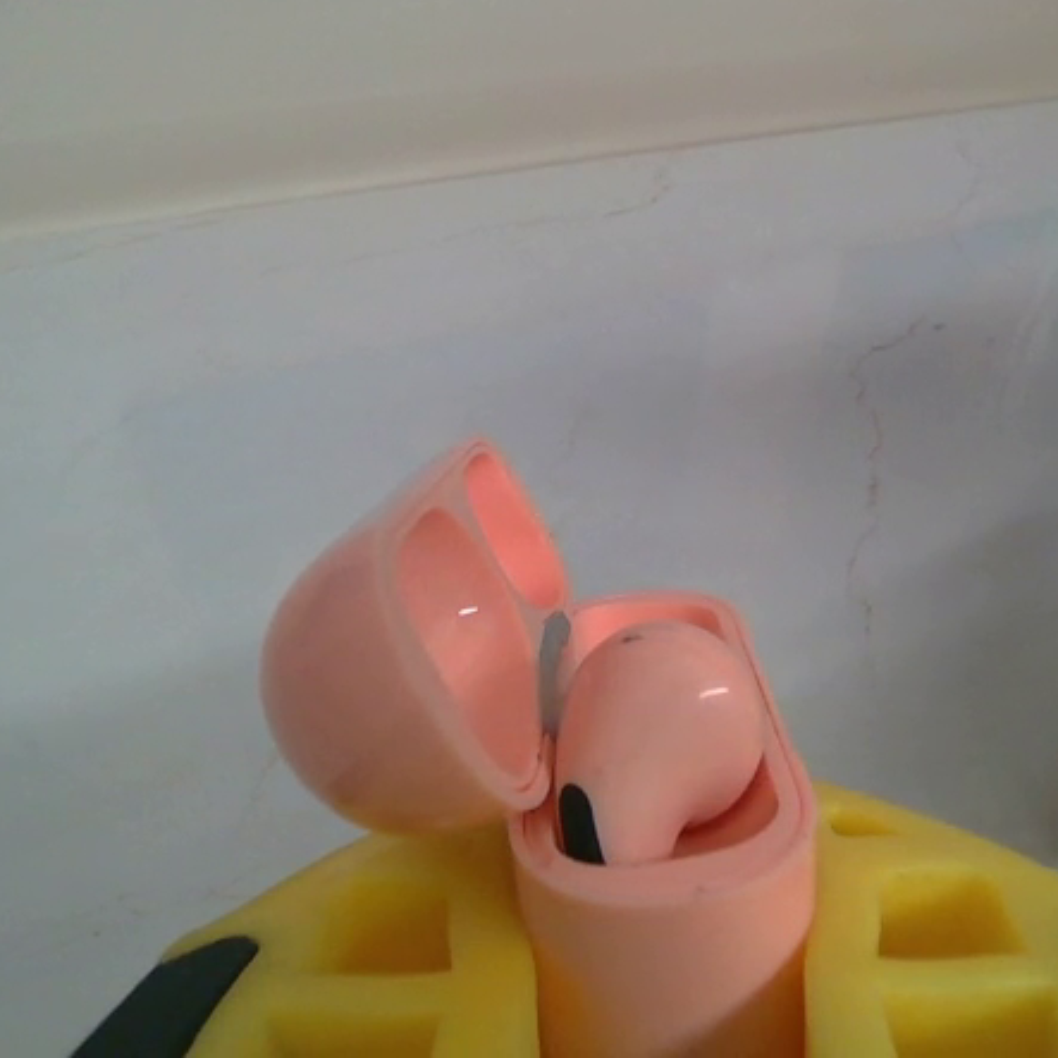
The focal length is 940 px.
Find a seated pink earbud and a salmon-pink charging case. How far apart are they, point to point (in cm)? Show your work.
Seated pink earbud: pixel (662, 734), depth ≈ 6.3 cm
Salmon-pink charging case: pixel (402, 653), depth ≈ 5.4 cm
Offset across the image ≈ 1.7 cm
Depth offset = 6.3 - 5.4 = 0.9 cm
Straight-line distance = √(offset across the image² + depth offset²) = √(1.7² + 0.9²) = 1.9 cm
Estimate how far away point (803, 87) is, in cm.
64.7
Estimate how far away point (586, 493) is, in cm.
34.2
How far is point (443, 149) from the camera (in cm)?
54.5
